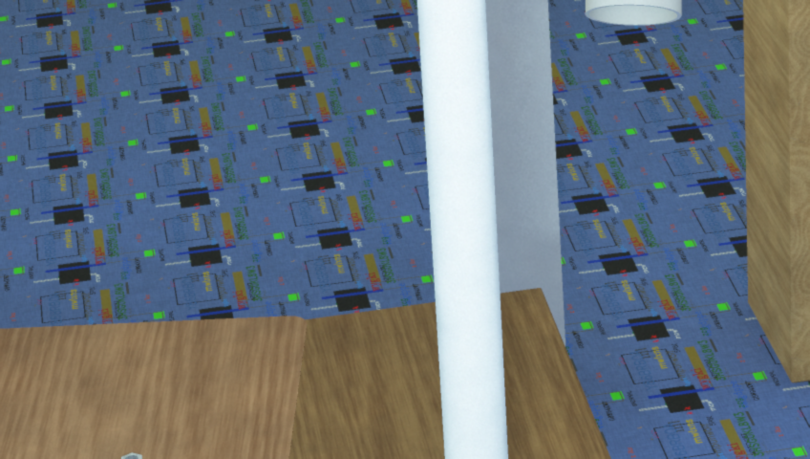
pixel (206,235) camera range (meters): 4.16
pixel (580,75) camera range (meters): 4.57
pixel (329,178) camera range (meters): 4.30
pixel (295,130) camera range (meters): 4.46
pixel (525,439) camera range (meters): 2.20
